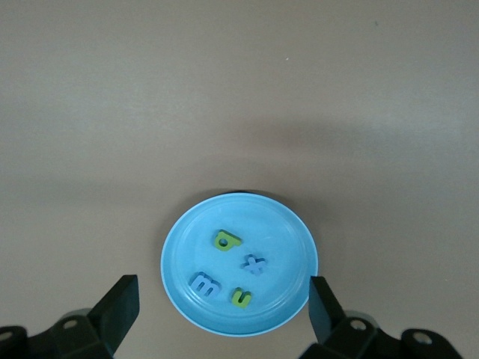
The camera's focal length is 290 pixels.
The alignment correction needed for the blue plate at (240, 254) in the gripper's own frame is 0.008 m right and 0.053 m down.
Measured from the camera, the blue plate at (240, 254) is 0.388 m away.
